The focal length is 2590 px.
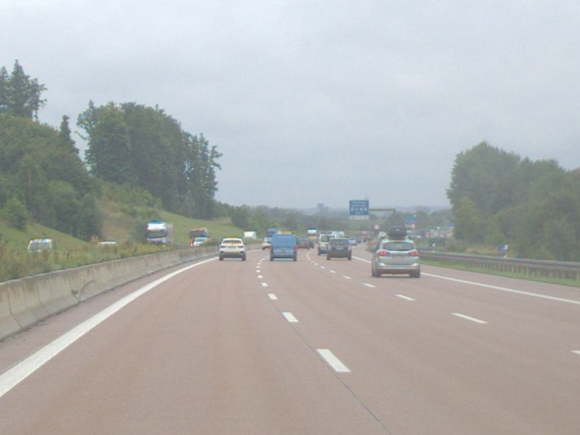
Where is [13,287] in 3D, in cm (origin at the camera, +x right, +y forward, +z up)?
(-413, 3866, -105)

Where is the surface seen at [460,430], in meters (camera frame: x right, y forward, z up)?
(1.34, 20.38, -1.66)

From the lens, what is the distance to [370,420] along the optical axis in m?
21.5

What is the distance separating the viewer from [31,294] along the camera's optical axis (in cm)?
4117

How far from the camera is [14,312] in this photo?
38.2 m

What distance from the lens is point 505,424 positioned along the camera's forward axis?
21042 millimetres

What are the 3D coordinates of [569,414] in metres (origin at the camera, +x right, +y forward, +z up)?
(2.41, 22.42, -1.68)

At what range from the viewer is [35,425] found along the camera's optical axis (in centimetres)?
2044

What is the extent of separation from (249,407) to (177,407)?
0.64 meters

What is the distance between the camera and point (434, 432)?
20015 mm

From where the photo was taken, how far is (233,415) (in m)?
21.8

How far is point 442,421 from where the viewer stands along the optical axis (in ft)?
70.1

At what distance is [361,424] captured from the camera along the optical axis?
68.5 feet
